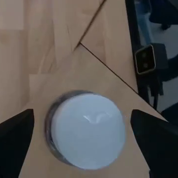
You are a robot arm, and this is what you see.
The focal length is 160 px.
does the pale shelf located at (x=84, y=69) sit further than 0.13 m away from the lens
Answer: Yep.
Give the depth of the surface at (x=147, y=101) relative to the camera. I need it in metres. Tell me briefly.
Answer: Estimated at 0.300 m.
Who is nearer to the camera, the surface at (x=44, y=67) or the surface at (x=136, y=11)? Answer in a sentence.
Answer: The surface at (x=44, y=67) is closer.
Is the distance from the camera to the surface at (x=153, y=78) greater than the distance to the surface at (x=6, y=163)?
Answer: Yep.
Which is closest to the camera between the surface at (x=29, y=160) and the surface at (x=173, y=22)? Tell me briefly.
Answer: the surface at (x=29, y=160)
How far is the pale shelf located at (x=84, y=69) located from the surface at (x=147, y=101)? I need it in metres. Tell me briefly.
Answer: Just about 0.137 m.
